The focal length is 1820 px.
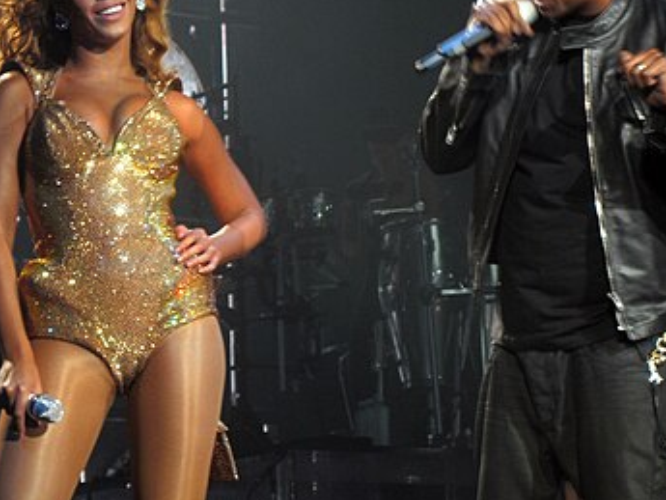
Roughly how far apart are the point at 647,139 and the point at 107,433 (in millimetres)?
6436

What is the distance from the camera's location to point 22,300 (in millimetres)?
3502

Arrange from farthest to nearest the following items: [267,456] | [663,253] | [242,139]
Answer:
[242,139]
[267,456]
[663,253]

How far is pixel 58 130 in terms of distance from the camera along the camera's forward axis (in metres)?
3.51

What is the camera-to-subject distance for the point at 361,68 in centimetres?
1052

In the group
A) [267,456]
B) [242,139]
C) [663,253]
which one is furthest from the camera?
[242,139]

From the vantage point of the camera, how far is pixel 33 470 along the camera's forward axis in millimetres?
3325

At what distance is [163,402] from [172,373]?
58 mm

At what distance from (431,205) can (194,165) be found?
534 centimetres

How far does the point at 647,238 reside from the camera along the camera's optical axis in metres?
3.17

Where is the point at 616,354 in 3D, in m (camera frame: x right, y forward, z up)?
(0.49, 3.14, -0.18)

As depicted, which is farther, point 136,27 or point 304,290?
point 304,290

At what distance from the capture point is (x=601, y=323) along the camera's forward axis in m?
3.16

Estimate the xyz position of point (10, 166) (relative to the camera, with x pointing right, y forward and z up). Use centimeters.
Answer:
(-62, 351, 16)

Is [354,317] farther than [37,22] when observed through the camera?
Yes

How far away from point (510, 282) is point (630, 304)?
242 mm

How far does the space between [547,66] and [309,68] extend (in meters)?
7.52

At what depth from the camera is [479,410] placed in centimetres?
333

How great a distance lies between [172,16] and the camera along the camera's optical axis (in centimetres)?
1084

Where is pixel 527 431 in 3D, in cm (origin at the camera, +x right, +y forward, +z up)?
(35, 324, -32)

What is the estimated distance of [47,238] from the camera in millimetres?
3540

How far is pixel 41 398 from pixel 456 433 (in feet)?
16.4
